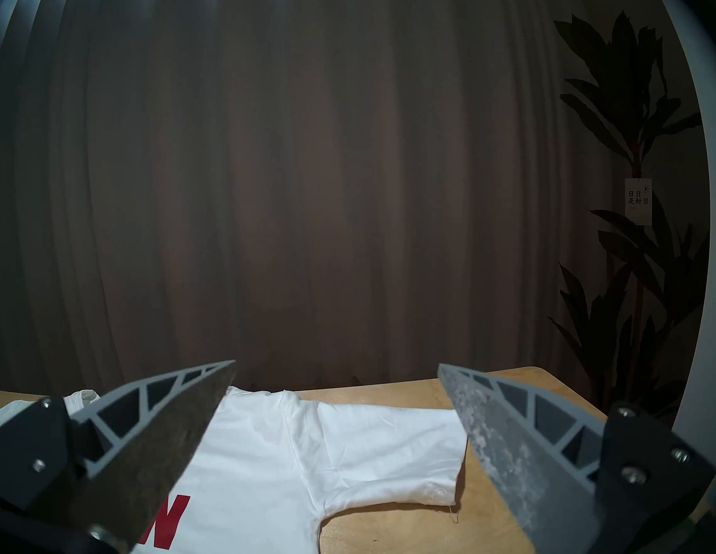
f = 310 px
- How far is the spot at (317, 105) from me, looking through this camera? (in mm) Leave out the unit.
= 890
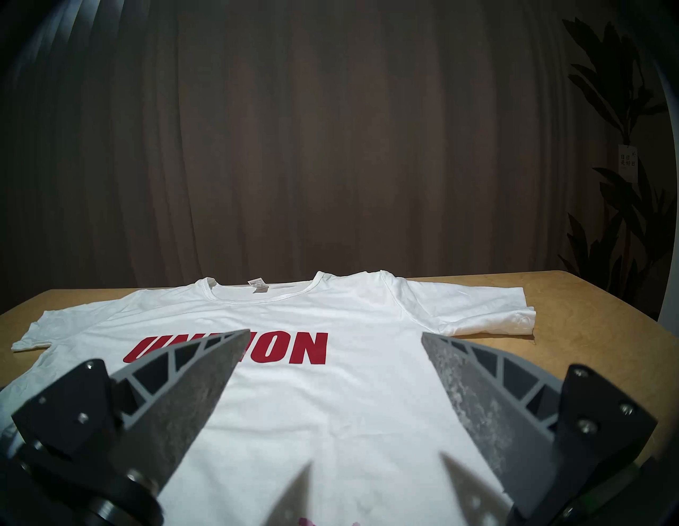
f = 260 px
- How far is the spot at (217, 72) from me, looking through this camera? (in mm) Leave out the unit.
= 894
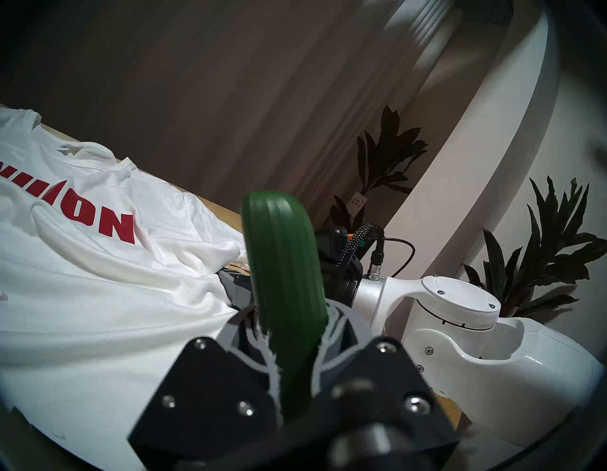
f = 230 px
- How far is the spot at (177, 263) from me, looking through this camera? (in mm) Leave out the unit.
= 242
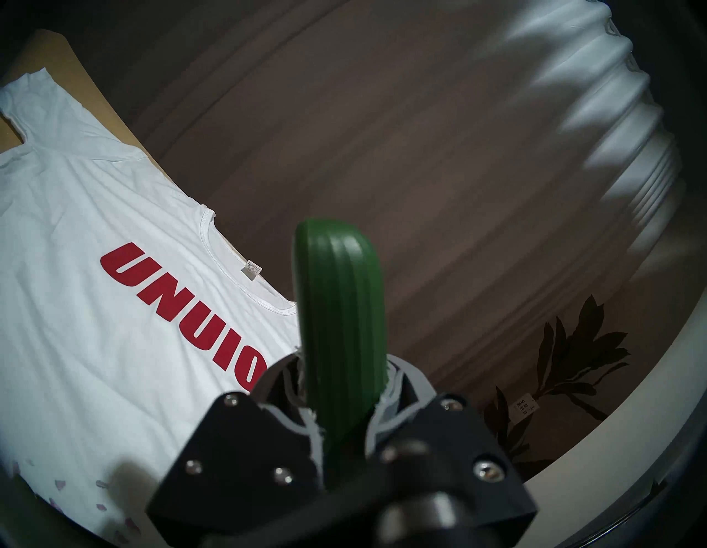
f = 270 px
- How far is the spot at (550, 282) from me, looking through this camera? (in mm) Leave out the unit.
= 1152
